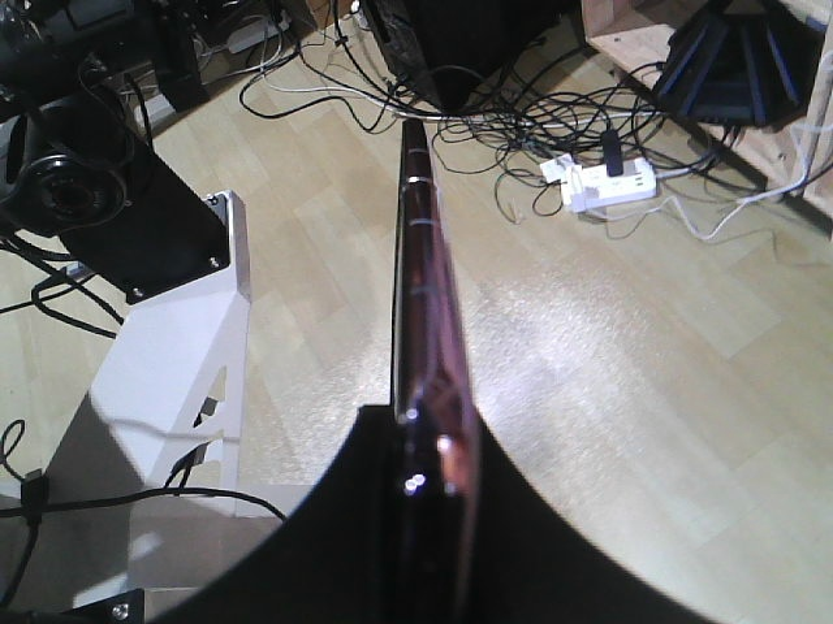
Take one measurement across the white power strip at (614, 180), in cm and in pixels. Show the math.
Physical span ~ 18.7 cm
Edge pixels: (563, 191), (653, 172)
Apparent span = sqrt((653 - 563)**2 + (191 - 172)**2) = 92 px
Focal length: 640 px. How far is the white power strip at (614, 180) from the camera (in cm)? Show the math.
Depth = focal length * physical span / apparent span = 640 * 18.7 / 92 = 130.1 cm
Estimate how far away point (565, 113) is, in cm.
155.6
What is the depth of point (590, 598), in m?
0.06
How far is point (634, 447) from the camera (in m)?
1.13
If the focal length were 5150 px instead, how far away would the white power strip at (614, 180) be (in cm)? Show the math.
Depth = focal length * physical span / apparent span = 5150 * 18.7 / 92 = 1046.8 cm
